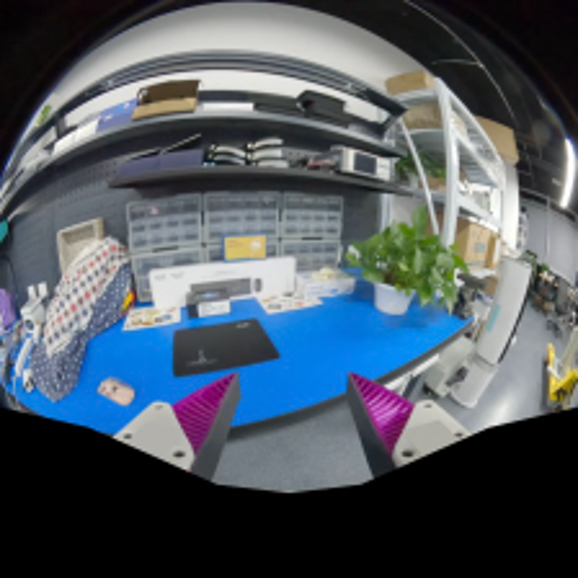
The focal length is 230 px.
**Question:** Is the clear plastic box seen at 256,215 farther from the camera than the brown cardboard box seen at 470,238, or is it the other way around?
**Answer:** The brown cardboard box

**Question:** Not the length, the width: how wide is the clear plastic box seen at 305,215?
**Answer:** 17.2 centimeters

